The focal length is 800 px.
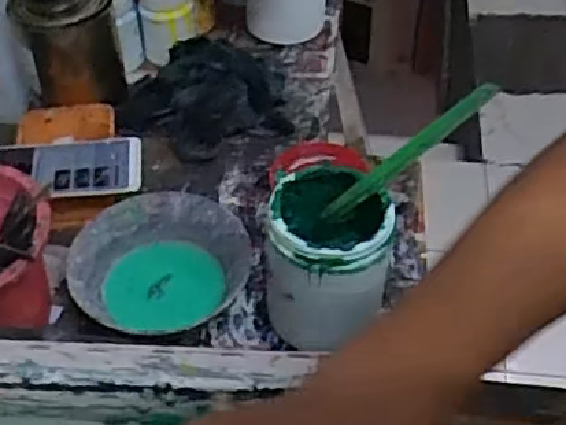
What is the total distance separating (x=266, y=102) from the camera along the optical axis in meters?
0.894

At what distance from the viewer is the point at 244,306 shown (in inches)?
28.32

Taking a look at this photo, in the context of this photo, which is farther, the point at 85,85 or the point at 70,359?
the point at 85,85

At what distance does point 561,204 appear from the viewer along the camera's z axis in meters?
0.359

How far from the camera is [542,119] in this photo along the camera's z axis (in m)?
2.025

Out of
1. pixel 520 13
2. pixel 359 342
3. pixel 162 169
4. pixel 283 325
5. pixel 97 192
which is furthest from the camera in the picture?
pixel 520 13

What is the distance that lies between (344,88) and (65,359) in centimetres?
90.1

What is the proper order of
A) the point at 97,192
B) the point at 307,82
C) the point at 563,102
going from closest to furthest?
1. the point at 97,192
2. the point at 307,82
3. the point at 563,102

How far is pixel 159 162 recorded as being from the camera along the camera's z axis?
0.847m

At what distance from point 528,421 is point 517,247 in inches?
7.56

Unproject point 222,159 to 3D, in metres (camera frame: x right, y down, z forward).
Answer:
(-0.064, -0.056, 0.845)

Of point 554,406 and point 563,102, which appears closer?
point 554,406

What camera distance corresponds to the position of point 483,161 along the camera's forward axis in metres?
1.943

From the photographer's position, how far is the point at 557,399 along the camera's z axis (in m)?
0.505

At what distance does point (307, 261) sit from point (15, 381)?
0.242 meters

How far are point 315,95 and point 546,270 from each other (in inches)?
23.93

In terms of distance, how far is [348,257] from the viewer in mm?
594

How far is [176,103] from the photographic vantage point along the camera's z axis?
34.25 inches

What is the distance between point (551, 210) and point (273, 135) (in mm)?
548

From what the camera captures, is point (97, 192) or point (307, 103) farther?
point (307, 103)

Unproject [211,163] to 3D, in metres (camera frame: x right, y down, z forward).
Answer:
(-0.076, -0.052, 0.841)

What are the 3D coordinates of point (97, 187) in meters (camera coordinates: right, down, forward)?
(-0.176, -0.024, 0.753)

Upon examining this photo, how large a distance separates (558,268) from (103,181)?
19.51 inches
